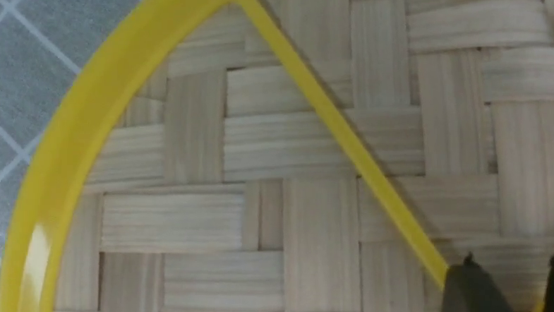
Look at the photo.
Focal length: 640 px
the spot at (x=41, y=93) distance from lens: 26.0 centimetres.
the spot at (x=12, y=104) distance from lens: 26.1 centimetres.
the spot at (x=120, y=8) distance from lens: 26.1 centimetres.
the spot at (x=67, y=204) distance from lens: 16.1 centimetres.
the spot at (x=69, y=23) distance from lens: 26.3 centimetres.
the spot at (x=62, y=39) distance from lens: 26.2 centimetres.
